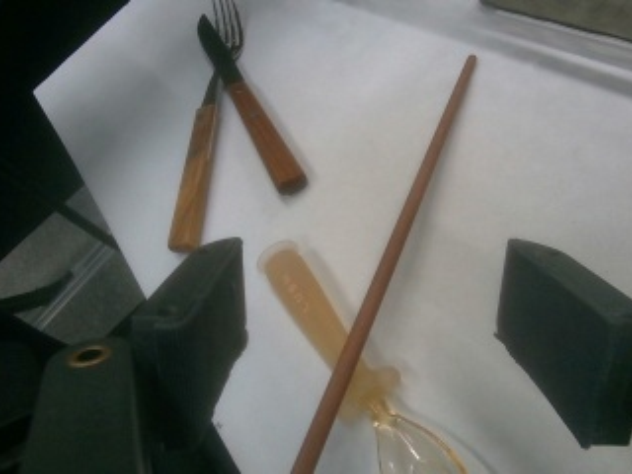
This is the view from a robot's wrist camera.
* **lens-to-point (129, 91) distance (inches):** 13.5
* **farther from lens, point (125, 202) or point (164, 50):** point (164, 50)
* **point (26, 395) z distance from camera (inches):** 10.2
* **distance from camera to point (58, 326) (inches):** 49.5
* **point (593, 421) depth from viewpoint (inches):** 2.7
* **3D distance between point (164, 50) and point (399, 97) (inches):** 8.7
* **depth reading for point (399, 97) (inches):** 8.7
